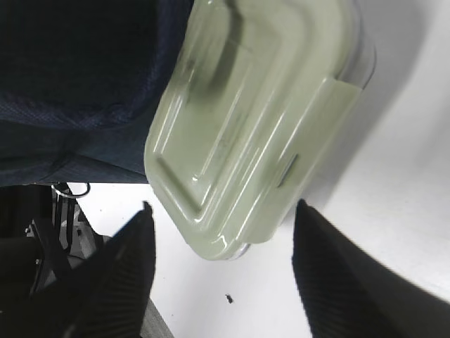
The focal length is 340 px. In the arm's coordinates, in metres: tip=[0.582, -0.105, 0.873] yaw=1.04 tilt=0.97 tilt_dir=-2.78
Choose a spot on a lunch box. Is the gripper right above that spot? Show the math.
Lunch box: at (254, 127)
Going straight down, the gripper lands at: (350, 216)
Error right in the image: about -0.009 m
Error up in the image: about 0.041 m
Image right, in the arm's axes = (cos(yaw), sin(yaw)) = (cos(1.04), sin(1.04)) = (0.506, 0.862)
Image up, in the arm's axes = (-sin(yaw), cos(yaw)) = (-0.862, 0.506)
Move = error right * image right + error up * image up = -0.009 * (0.506, 0.862) + 0.041 * (-0.862, 0.506) = (-0.040, 0.013) m
New position = tip + move = (0.582, -0.105) + (-0.040, 0.013) = (0.542, -0.092) m
Length of the move = sqrt((-0.040)^2 + 0.013^2) = 0.042 m
Lined up (within 0.02 m)? 0.042 >= 0.02, so no
